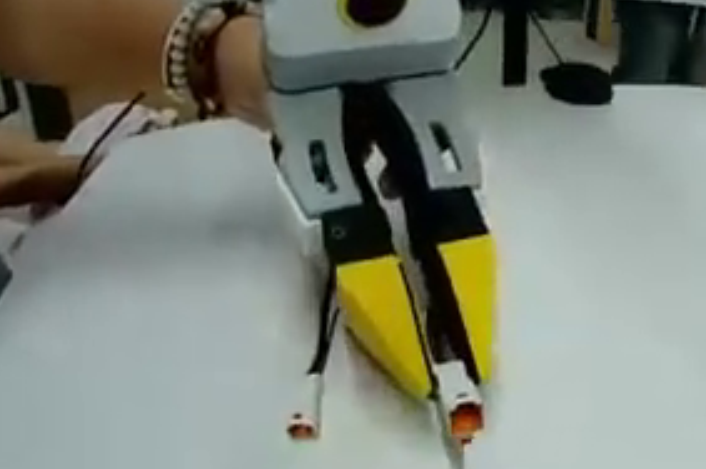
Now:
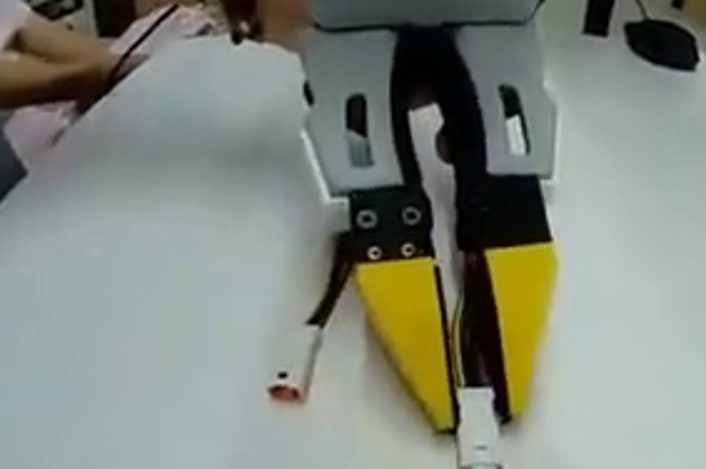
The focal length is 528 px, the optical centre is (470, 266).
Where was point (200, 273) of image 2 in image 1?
[201, 342]
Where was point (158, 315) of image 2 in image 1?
[170, 383]
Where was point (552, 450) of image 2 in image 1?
[538, 439]
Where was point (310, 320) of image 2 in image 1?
[311, 369]
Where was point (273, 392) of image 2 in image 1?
[291, 432]
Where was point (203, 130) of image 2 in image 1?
[173, 218]
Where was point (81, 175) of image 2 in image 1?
[65, 270]
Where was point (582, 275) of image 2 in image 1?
[537, 296]
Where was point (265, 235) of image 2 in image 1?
[253, 303]
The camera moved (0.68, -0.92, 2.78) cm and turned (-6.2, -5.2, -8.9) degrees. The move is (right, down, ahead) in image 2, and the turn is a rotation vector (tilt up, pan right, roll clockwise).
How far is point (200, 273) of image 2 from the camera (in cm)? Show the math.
Same point in image 1: (201, 342)
Lens distortion: too large to triangulate
Estimated depth ≈ 18.5 cm
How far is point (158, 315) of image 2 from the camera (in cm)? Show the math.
Same point in image 1: (170, 383)
Lens distortion: too large to triangulate
Estimated depth ≈ 16.6 cm
